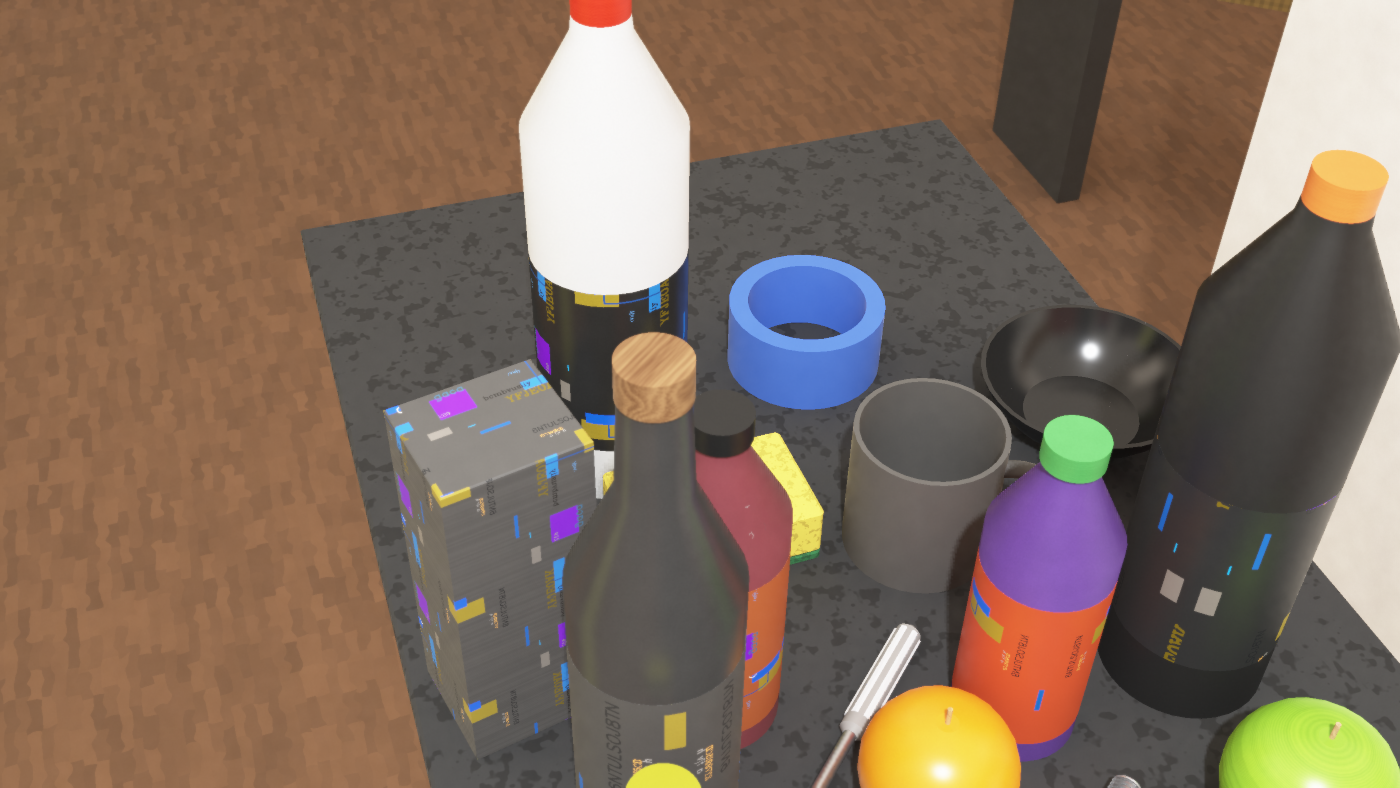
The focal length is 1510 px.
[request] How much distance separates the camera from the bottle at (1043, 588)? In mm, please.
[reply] 684
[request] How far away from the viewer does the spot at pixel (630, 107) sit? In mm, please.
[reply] 745
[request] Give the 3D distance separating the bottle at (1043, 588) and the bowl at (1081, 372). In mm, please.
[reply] 333
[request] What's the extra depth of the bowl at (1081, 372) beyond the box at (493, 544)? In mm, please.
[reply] 313
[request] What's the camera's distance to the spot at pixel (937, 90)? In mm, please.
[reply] 2986
